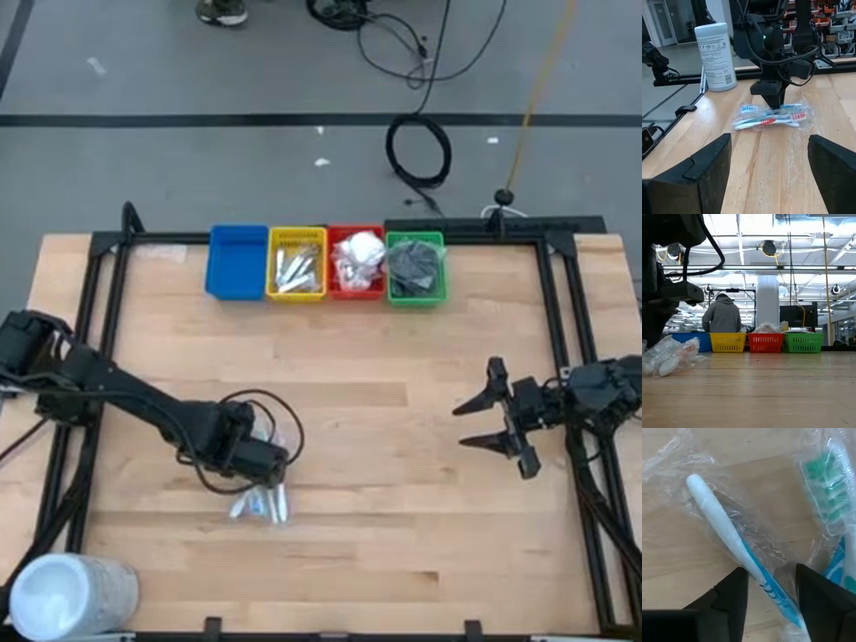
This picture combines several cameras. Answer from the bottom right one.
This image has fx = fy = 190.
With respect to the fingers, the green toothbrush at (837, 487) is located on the right.
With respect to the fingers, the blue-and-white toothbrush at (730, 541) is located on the left.
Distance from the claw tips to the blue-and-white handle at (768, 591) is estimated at 12 millimetres.
